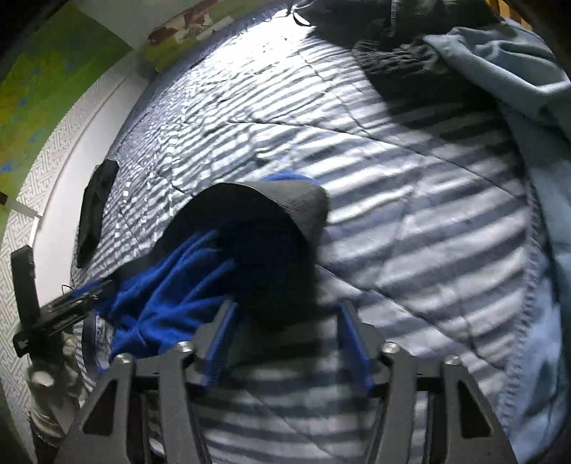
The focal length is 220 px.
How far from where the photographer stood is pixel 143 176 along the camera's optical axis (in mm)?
310

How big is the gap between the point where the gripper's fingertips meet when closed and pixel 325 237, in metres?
0.05

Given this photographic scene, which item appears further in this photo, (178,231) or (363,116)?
(178,231)

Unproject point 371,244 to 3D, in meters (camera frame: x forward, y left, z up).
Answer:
(0.121, -0.049, 0.002)

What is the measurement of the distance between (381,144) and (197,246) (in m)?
0.15

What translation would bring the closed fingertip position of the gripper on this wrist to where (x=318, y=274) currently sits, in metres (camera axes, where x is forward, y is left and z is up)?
(0.001, -0.018, 0.021)

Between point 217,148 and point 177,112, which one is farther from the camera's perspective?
point 177,112

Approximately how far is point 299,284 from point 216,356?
0.07 m

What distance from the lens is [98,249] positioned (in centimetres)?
36.3

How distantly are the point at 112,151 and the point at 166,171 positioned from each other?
0.77 metres

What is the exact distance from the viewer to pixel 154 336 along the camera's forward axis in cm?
12.9

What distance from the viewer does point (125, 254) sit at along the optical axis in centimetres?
27.0

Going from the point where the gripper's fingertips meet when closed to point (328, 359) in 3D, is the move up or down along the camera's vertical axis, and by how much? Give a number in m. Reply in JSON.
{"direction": "down", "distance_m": 0.028}

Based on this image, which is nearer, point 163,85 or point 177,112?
point 177,112

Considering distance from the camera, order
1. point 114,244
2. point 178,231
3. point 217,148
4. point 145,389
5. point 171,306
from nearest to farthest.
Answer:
1. point 145,389
2. point 171,306
3. point 178,231
4. point 217,148
5. point 114,244

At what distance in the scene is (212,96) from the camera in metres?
0.28

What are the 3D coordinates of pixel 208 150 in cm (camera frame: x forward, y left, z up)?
(22.6, 9.2, 11.3)

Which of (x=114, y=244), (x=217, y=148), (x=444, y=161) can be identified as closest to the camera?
(x=444, y=161)

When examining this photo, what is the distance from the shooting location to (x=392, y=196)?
0.12 metres

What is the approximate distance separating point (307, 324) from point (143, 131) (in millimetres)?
618

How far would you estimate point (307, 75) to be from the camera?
191mm

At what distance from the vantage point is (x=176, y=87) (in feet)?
1.44

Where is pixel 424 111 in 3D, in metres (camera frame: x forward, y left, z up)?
(0.121, -0.107, 0.105)

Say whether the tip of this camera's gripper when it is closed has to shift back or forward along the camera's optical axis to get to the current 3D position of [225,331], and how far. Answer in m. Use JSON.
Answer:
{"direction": "back", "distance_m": 0.037}

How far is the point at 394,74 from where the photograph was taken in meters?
0.11

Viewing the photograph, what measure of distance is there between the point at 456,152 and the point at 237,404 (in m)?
0.24

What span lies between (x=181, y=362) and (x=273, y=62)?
0.35 m
